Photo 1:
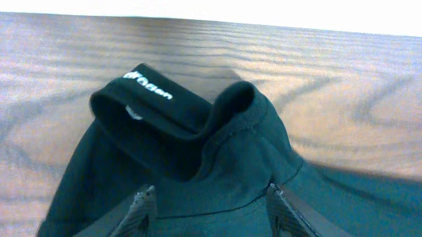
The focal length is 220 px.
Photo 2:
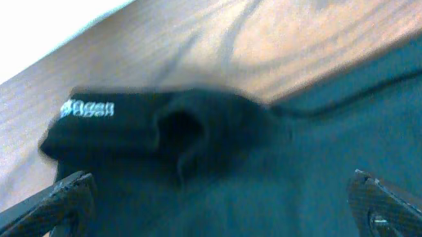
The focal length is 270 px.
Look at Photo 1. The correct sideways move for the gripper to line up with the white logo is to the left.
